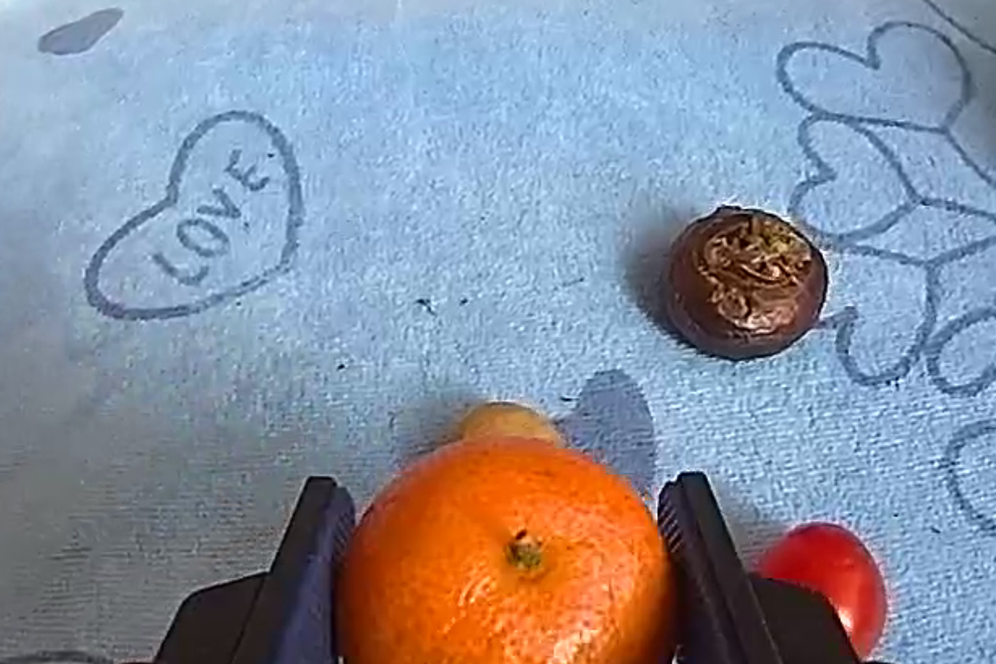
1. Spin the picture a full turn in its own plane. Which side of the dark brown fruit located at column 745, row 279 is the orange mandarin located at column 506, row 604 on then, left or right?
left
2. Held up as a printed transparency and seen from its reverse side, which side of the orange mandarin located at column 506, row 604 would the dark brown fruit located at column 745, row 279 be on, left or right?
left
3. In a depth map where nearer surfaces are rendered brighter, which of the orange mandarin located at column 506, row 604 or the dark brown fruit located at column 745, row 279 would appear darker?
the dark brown fruit
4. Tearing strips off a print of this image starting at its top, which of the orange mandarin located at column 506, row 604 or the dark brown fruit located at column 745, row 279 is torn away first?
the dark brown fruit
